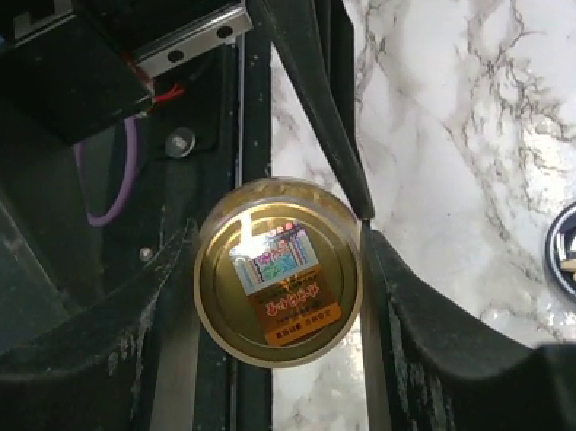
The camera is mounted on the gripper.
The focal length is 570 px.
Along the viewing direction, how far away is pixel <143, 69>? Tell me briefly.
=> The camera sees pixel <143, 69> at a depth of 8.0 inches.
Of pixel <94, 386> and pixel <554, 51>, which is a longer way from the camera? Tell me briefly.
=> Of the two, pixel <94, 386> and pixel <554, 51>, the farther is pixel <554, 51>.
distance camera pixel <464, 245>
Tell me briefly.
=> Pixel <464, 245> lies at roughly 15.5 inches from the camera.
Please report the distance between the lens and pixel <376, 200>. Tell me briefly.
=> The z-distance from the camera to pixel <376, 200> is 16.8 inches.
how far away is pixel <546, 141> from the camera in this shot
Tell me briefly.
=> The distance between the lens and pixel <546, 141> is 15.4 inches.
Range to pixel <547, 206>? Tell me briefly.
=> The distance from the camera to pixel <547, 206> is 15.0 inches.
